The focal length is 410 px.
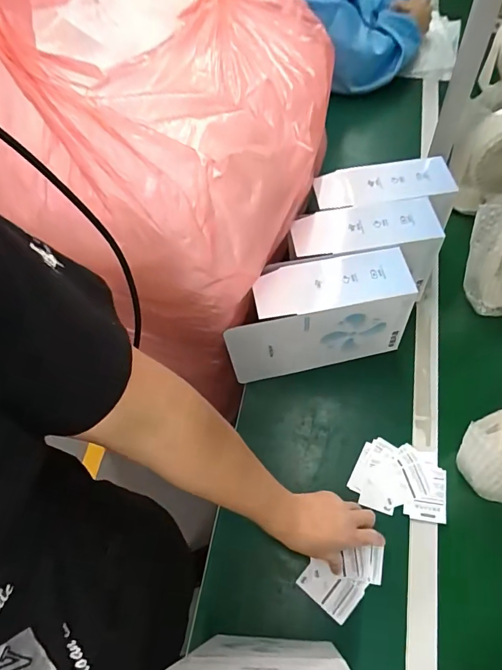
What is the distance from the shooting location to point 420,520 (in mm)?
570

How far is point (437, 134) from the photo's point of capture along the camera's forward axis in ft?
3.031

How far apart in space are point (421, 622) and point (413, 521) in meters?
0.136

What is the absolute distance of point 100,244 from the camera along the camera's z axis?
50.1 cm

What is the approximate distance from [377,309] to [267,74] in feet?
1.117

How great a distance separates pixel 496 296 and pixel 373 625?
0.604 m

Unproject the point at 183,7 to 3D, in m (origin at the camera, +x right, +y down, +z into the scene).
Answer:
(-0.089, -0.450, 0.681)

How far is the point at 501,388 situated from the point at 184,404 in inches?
25.43

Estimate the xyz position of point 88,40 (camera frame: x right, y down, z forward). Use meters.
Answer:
(-0.205, -0.370, 0.631)

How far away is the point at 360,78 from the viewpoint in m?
1.141

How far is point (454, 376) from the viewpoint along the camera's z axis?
30.79 inches

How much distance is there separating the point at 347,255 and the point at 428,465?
14.11 inches

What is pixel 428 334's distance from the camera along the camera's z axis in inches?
29.23

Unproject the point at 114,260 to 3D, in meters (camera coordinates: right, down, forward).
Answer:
(-0.152, -0.078, 0.510)

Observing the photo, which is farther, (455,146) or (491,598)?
(455,146)

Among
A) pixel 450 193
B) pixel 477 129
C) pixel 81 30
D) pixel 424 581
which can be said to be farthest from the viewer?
pixel 477 129

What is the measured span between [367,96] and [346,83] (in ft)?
0.208

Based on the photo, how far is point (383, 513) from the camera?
0.584 meters

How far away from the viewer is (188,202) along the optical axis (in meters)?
0.496

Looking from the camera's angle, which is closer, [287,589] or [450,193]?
[287,589]

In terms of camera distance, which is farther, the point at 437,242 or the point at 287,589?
the point at 437,242

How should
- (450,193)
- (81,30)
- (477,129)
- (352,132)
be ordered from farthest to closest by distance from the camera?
(352,132)
(477,129)
(450,193)
(81,30)

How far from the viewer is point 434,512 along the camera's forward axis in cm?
57.3
